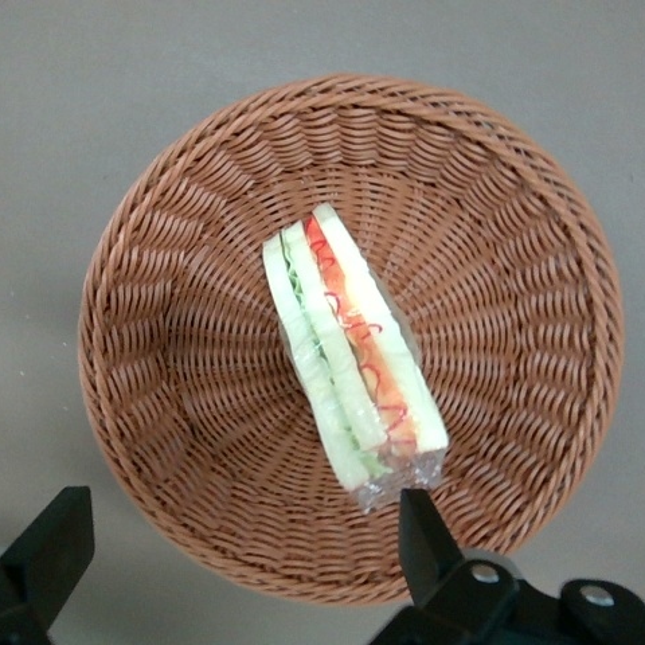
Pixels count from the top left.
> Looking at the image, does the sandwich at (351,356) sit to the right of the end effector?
yes
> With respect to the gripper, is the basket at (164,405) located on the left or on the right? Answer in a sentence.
Relative to my fingers, the basket at (164,405) is on my left.
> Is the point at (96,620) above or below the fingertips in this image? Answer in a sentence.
The point at (96,620) appears below the fingertips in the image.
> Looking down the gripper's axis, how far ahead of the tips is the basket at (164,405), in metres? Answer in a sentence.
Looking down the gripper's axis, the fingertips are behind the basket at (164,405) by 0.160 metres.
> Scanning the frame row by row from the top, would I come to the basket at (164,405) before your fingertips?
Yes.
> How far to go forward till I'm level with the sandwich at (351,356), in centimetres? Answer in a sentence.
Only counting the approach direction, the sandwich at (351,356) is forward of the fingertip plane by 7.4 centimetres.
